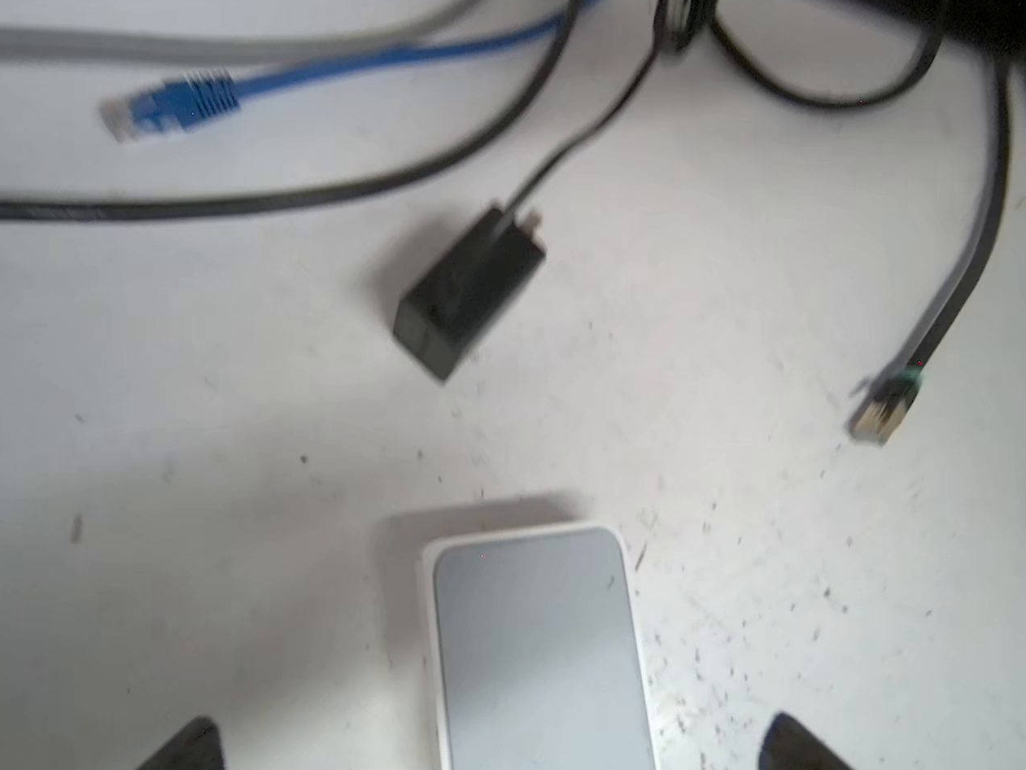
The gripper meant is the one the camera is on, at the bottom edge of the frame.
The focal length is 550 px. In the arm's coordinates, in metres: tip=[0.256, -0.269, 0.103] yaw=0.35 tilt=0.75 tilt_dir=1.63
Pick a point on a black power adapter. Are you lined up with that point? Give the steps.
Black power adapter: pixel (483, 270)
Spot straight below the gripper: (409, 664)
Gap right in the image ≈ 0.017 m
Gap up in the image ≈ 0.119 m
Image right, in the arm's axes = (cos(yaw), sin(yaw)) = (cos(0.35), sin(0.35)) = (0.939, 0.343)
Image up, in the arm's axes = (-sin(yaw), cos(yaw)) = (-0.343, 0.939)
Move = gap right × image right + gap up × image up = 0.017 × (0.939, 0.343) + 0.119 × (-0.343, 0.939) = (-0.025, 0.118) m
Target = tip + move = (0.256, -0.269) + (-0.025, 0.118) = (0.231, -0.151) m
Length of the move = √((-0.025)² + 0.118²) = 0.121 m
Lined up (within 0.02 m)? 0.121 ≥ 0.02, so no
